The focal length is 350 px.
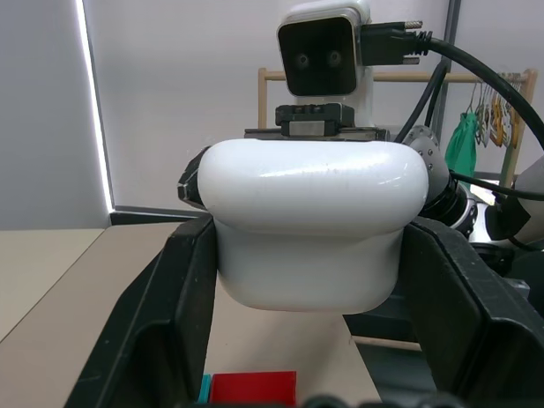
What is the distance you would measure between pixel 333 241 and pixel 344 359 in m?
0.311

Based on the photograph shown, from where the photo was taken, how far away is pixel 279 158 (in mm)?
82

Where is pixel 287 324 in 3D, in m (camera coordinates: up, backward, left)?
(-0.142, -0.407, -0.019)

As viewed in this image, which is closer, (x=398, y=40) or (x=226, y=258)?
(x=226, y=258)

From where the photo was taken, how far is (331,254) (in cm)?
9.1

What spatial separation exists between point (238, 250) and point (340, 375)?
296 millimetres

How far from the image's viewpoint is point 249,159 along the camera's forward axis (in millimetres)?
82

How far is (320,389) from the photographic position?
1.038 feet

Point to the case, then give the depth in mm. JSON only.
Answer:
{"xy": [314, 225], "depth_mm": 81}

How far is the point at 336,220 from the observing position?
8.0cm

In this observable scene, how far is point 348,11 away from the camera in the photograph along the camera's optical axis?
0.532ft

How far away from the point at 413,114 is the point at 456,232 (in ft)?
0.670

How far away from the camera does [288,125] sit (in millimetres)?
180

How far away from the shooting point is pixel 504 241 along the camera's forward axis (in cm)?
31.9

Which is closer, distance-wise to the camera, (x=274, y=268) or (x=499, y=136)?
(x=274, y=268)

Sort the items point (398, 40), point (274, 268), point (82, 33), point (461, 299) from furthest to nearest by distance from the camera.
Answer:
point (82, 33) → point (398, 40) → point (274, 268) → point (461, 299)

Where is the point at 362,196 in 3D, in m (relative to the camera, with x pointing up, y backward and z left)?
(0.002, -0.077, -0.020)

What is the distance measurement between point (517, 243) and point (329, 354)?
0.210 m
